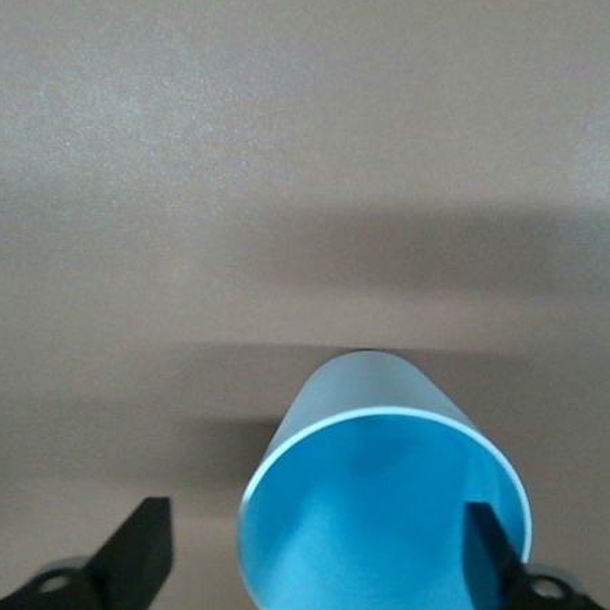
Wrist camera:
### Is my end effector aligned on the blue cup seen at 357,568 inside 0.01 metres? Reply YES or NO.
NO.

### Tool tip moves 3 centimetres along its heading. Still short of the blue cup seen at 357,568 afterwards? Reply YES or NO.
NO.

